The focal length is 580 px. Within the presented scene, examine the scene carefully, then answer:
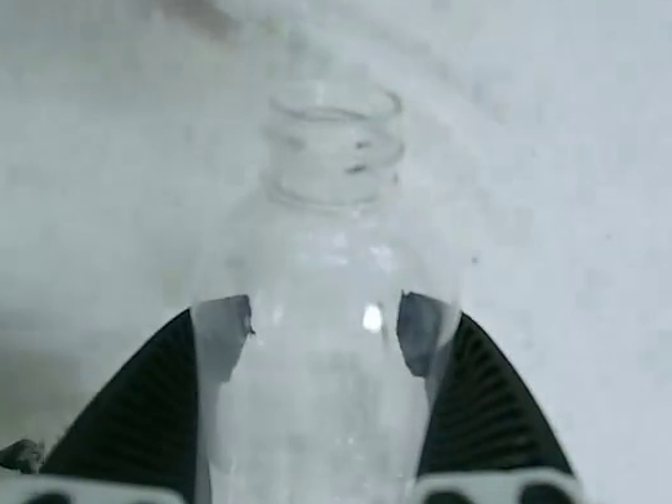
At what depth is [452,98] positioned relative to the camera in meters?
0.19

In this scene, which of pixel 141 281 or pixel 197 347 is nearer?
pixel 197 347

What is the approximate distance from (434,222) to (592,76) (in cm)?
7.0

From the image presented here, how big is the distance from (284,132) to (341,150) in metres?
0.02

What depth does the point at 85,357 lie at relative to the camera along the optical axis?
20.2cm

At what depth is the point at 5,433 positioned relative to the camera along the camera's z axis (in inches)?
8.18

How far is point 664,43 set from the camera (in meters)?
0.19

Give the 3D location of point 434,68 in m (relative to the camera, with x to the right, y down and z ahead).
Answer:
(0.031, -0.059, 0.187)

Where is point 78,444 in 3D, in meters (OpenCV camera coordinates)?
(-0.038, 0.029, 0.087)

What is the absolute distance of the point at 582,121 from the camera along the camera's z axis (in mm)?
194

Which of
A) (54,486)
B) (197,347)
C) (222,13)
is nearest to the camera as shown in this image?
(54,486)

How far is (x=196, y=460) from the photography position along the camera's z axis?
90 mm

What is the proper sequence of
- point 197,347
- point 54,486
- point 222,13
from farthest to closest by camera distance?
point 222,13
point 197,347
point 54,486

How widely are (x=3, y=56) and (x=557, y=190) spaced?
0.18 metres

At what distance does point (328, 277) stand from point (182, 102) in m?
0.07

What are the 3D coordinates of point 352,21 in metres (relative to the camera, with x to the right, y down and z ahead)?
(0.005, -0.071, 0.179)

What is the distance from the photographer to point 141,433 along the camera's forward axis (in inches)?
3.60

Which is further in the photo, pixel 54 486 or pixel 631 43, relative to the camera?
pixel 631 43

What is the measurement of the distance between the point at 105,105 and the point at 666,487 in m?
0.26

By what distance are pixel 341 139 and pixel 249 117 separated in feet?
0.10

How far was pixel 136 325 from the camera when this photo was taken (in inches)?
7.92

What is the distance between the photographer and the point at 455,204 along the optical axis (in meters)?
0.20

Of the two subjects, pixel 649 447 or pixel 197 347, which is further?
pixel 649 447
